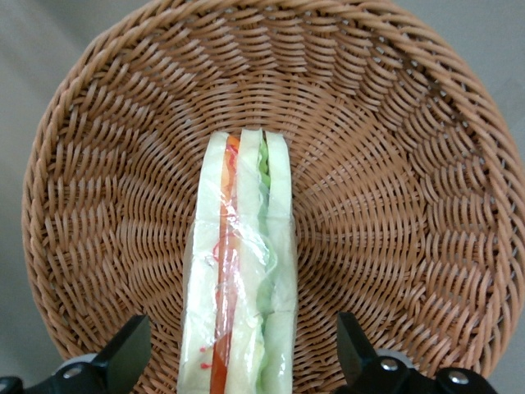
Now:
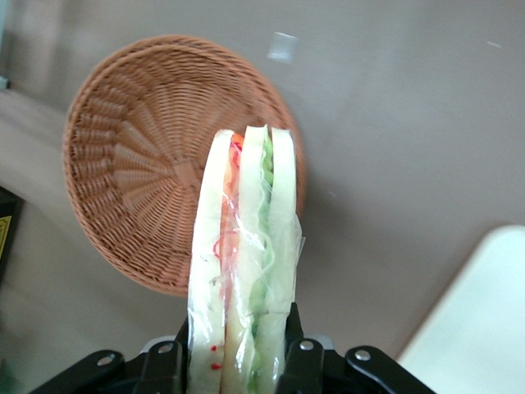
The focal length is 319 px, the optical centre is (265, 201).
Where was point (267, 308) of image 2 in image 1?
moved
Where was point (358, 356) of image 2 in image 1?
on the gripper
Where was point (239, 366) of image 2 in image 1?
moved
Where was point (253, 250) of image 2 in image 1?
moved
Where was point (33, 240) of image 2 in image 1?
out of view
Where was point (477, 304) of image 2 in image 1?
out of view
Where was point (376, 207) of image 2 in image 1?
out of view
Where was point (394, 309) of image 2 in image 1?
out of view
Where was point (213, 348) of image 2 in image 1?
moved
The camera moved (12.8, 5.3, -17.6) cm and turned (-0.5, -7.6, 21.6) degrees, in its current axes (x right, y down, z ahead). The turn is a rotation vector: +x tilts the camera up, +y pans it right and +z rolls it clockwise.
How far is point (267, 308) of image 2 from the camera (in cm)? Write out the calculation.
Match in image 1: it moved, so can't triangulate
Depth ≈ 13.4 cm
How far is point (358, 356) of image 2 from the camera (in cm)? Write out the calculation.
Match in image 1: it moves with the camera, so can't triangulate
Depth ≈ 10.7 cm
